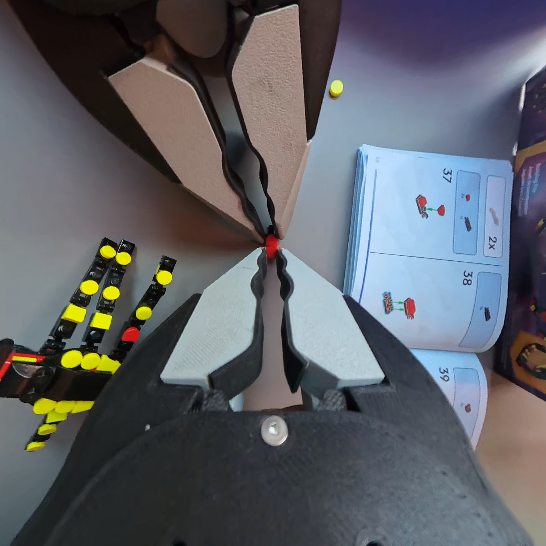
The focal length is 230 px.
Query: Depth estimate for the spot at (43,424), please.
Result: Approx. 132 millimeters
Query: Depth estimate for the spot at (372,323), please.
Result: Approx. 82 millimeters
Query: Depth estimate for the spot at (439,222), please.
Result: Approx. 148 millimeters
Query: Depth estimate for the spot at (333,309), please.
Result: Approx. 88 millimeters
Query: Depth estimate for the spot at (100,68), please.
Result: Approx. 72 millimeters
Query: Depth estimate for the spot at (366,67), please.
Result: Approx. 147 millimeters
